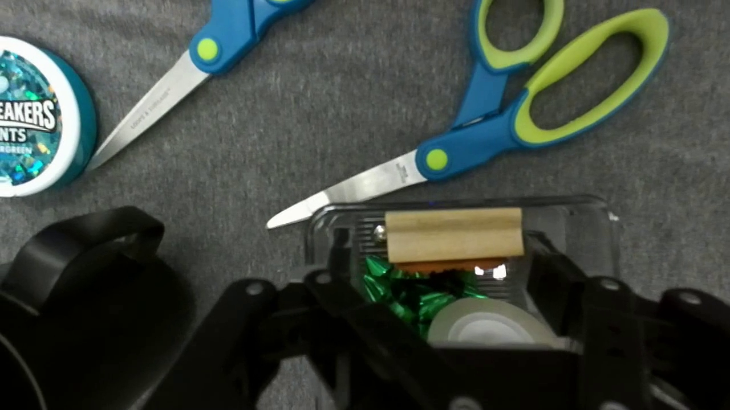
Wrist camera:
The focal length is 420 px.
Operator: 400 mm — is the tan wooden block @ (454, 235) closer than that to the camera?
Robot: Yes
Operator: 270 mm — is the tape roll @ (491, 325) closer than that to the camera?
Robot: Yes
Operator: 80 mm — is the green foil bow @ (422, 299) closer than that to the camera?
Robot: No
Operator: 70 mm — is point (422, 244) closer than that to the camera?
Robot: No
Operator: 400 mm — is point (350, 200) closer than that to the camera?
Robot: Yes
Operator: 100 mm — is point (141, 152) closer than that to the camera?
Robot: No
